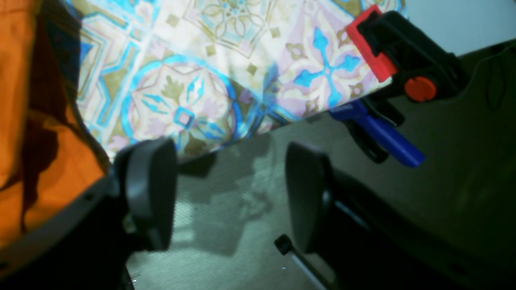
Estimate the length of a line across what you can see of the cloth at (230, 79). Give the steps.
True size: about 23.8 cm
Opposite edges: (68, 79), (376, 79)
Size in pixels = 376 - 68 = 308 px
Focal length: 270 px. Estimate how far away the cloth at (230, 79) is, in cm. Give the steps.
Depth = focal length * true size / size in pixels = 270 * 23.8 / 308 = 20.9 cm
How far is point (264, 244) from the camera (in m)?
1.128
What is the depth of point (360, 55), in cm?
21.9
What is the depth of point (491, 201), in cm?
138.0
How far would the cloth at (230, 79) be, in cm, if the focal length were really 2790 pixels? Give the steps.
Depth = focal length * true size / size in pixels = 2790 * 23.8 / 308 = 215.6 cm
